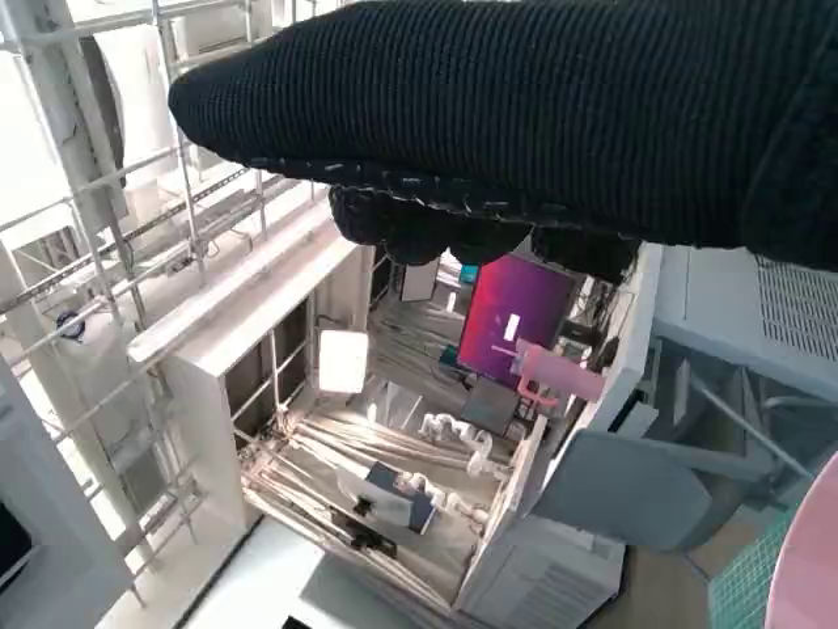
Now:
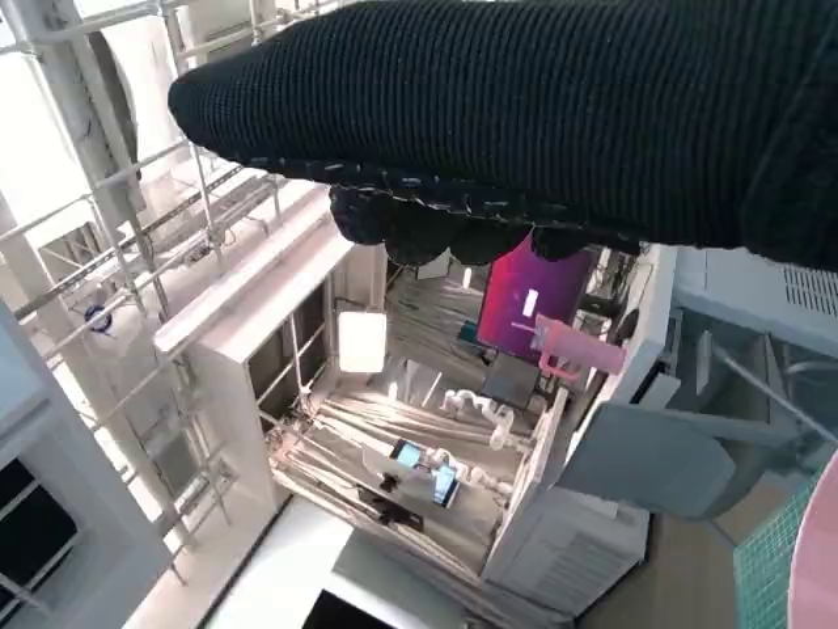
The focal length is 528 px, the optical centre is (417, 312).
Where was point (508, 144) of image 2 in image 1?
on the gripper
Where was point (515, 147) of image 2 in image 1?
on the gripper
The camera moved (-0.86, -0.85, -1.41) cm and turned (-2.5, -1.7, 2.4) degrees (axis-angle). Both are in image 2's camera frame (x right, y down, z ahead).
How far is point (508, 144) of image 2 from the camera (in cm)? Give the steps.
In image 1: it moves with the camera, so can't triangulate
Depth ≈ 6.3 cm
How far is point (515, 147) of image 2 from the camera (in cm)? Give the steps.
In image 1: it moves with the camera, so can't triangulate
Depth ≈ 6.3 cm
